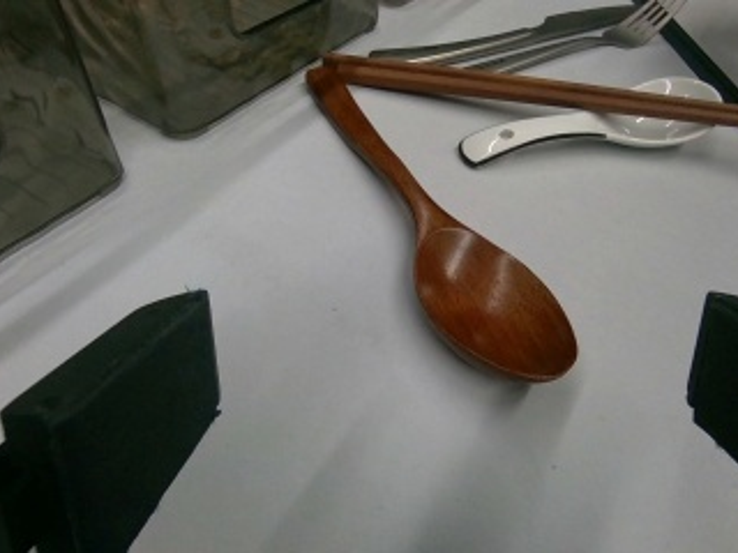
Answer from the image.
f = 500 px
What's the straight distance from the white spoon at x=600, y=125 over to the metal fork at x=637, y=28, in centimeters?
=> 13.9
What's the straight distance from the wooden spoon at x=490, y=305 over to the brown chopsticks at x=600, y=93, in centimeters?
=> 14.0
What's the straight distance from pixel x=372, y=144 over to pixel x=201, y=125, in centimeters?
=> 7.3
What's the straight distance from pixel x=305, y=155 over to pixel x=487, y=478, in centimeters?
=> 14.5
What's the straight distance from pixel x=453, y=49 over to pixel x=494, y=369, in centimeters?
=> 20.0
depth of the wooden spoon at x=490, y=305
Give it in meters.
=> 0.153
